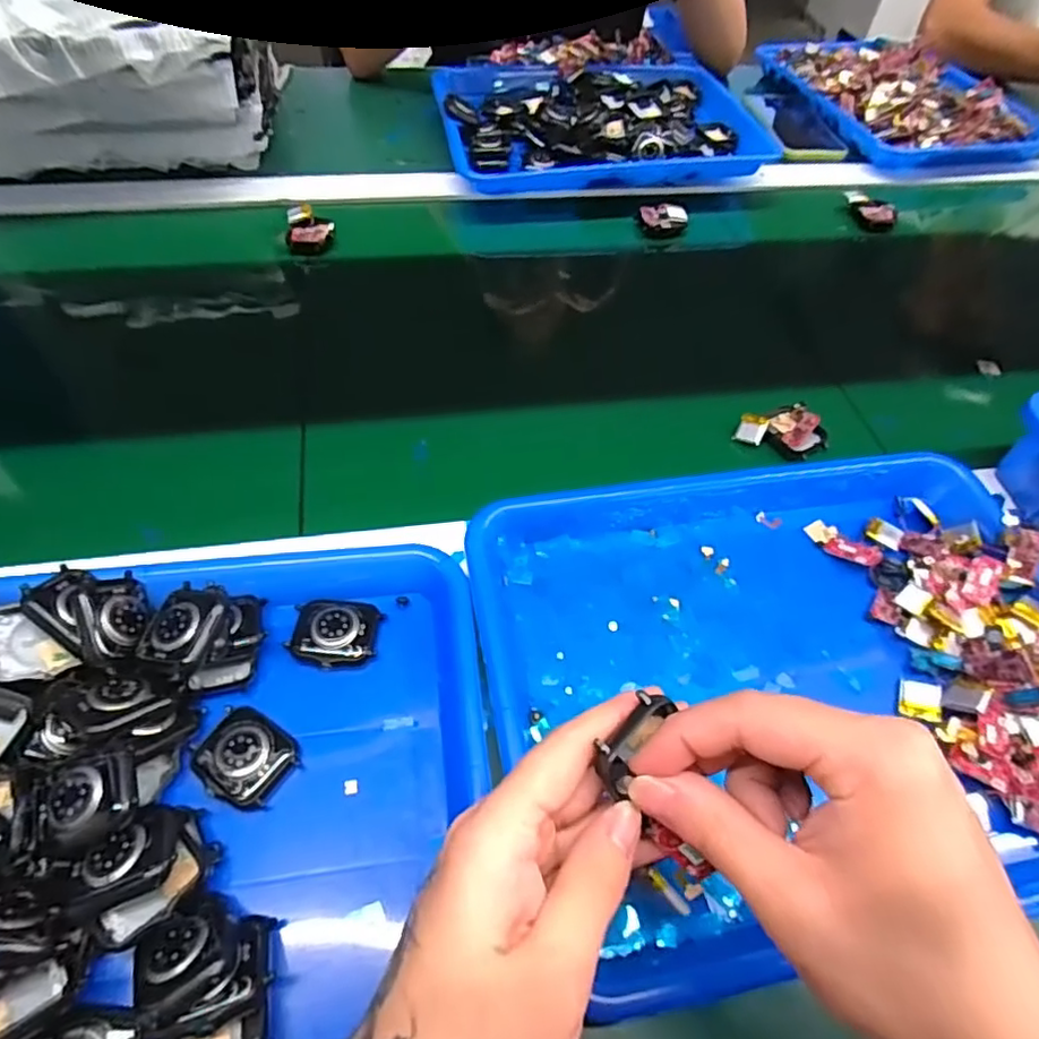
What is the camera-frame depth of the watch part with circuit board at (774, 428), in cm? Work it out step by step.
Opposite edges: (732, 440), (821, 420)
True size across the line of sight ≈ 6.6 cm
Size in pixels = √((821 - 732)² + (440 - 420)²) = 91 px
Focal length ≈ 660 px
Depth = focal length · true size / size in pixels = 660 · 6.6 / 91 = 47.9 cm
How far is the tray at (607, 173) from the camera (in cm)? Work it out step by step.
Opposite edges: (444, 132), (772, 132)
True size across the line of sight ≈ 36.4 cm
Size in pixels = 772 - 444 = 328 px
Depth = focal length · true size / size in pixels = 660 · 36.4 / 328 = 73.2 cm
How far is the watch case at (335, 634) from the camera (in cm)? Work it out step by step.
Opposite edges: (291, 634), (378, 634)
True size across the line of sight ≈ 4.6 cm
Size in pixels = 378 - 291 = 87 px
Depth = focal length · true size / size in pixels = 660 · 4.6 / 87 = 34.9 cm
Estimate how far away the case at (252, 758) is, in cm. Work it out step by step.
Opposite edges: (275, 723), (215, 797)
True size across the line of sight ≈ 4.5 cm
Size in pixels = √((275 - 215)² + (797 - 723)²) = 95 px
Depth = focal length · true size / size in pixels = 660 · 4.5 / 95 = 31.3 cm
